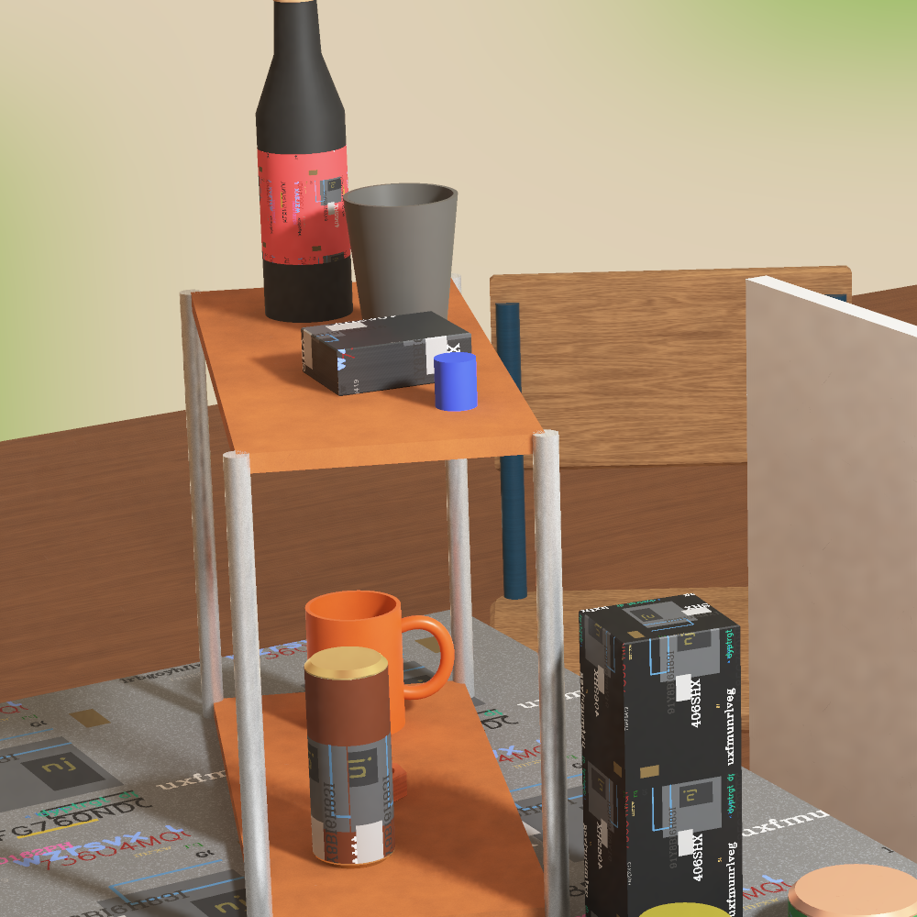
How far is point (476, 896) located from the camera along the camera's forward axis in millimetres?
2146

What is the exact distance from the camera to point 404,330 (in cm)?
216.9

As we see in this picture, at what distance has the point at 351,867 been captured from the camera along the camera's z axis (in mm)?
2192

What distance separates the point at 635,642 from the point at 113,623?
353.4cm

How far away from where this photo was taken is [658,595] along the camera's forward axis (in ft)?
13.44

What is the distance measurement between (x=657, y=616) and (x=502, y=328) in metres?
1.97

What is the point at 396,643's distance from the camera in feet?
7.91

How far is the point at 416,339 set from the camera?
2.15 m

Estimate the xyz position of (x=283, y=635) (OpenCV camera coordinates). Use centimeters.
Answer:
(-27.4, 27.7, 540.2)

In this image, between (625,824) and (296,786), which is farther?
(296,786)

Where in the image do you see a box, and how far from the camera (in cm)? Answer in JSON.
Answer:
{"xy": [380, 351], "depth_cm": 213.8}

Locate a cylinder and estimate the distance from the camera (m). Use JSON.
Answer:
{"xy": [455, 381], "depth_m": 2.089}

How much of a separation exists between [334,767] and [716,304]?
1.91 m

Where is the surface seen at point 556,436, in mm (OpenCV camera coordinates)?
(58, -13, 2038)

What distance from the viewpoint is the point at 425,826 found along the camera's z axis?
2257 millimetres

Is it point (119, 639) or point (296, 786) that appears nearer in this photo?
point (296, 786)

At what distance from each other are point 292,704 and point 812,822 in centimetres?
41.5

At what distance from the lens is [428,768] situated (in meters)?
2.35
